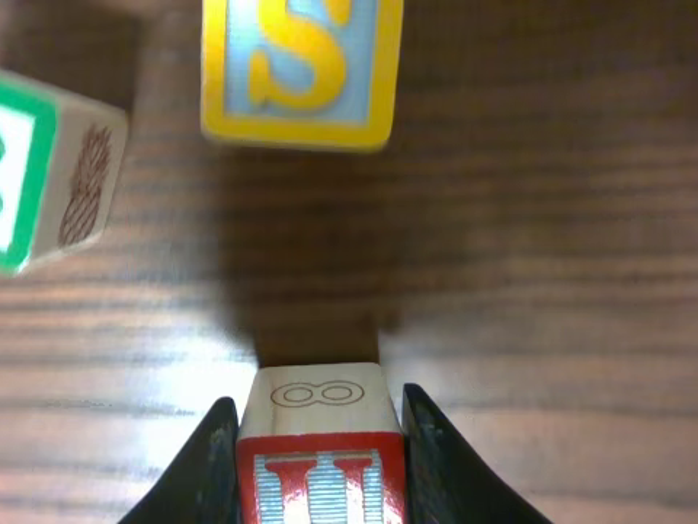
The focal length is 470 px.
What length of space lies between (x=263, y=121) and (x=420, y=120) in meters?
0.043

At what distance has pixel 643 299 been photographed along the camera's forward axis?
11.7cm

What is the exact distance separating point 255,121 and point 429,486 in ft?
0.203

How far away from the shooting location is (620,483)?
12.8 centimetres

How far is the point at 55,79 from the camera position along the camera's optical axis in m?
0.095

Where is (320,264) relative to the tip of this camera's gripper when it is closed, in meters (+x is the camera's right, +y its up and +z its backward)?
(0.002, 0.034, -0.014)

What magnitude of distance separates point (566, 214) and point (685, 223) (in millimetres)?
27

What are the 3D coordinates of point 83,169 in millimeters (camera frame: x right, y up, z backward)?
(-49, 17, -84)

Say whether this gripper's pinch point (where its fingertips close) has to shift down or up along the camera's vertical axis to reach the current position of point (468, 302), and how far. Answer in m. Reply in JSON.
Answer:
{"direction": "up", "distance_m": 0.025}

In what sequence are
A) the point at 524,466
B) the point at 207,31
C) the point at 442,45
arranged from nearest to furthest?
the point at 207,31 < the point at 442,45 < the point at 524,466

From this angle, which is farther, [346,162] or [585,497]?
[585,497]

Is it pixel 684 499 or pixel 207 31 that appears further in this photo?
pixel 684 499

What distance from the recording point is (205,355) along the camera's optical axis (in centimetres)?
11.2

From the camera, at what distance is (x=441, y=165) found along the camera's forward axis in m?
0.106

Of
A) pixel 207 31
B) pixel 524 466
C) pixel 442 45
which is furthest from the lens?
pixel 524 466

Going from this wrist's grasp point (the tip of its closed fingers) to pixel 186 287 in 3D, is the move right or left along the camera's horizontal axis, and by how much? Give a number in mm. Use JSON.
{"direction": "left", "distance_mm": 29}

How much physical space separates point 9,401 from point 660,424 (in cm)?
16.4

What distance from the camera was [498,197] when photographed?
109 mm

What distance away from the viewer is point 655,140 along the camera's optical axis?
108mm

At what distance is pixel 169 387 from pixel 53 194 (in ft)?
0.188

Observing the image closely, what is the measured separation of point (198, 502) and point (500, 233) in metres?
0.083

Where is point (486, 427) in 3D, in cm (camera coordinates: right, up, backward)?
(3.4, -4.1, -12.1)

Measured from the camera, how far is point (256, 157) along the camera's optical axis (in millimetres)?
103

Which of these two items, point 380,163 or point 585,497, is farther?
point 585,497

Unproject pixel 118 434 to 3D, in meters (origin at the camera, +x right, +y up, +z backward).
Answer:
(-0.059, -0.044, -0.115)

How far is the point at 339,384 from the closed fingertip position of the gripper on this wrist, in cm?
1.2

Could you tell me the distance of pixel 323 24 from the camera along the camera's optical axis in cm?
7.0
